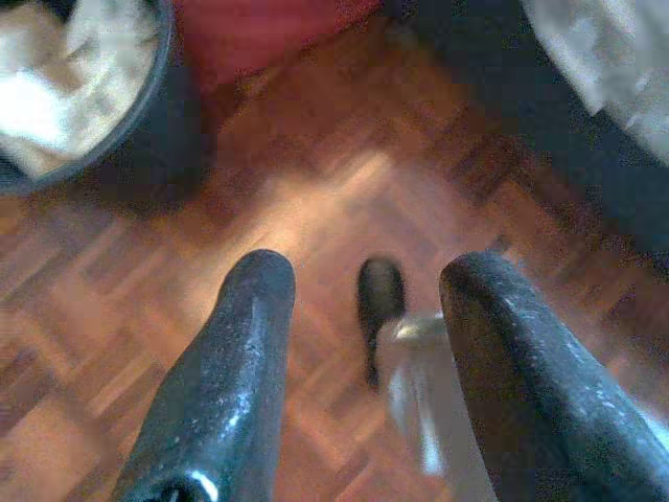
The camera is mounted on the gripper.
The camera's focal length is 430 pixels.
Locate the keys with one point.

Not in the image

How far is it from the point at (308,224) over to the point at (616,463)? In inches, please. Just the number.

23.8

Work out how far the point at (132,350) is from the camera's viewpoint. In inches, please. Just the number.

24.6

